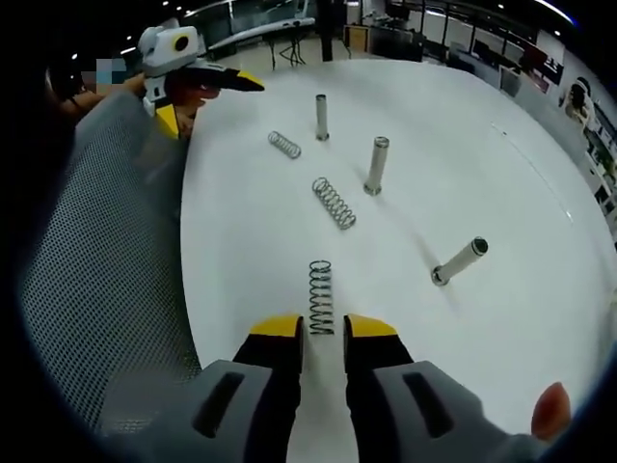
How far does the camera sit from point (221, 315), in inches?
5 in
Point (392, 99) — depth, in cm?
30 cm
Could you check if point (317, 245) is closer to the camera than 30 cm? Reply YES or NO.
YES
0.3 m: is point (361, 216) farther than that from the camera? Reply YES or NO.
NO
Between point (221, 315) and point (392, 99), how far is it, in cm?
41 cm
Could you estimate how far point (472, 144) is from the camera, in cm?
23 cm
